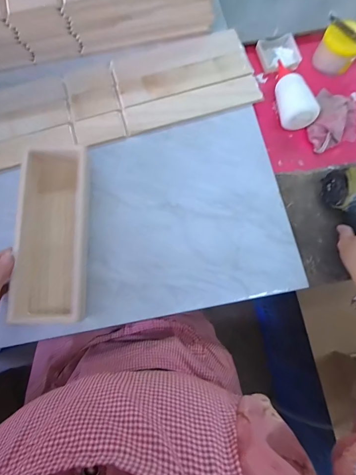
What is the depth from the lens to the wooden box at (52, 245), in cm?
47.1
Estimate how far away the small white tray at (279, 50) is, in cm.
59.8
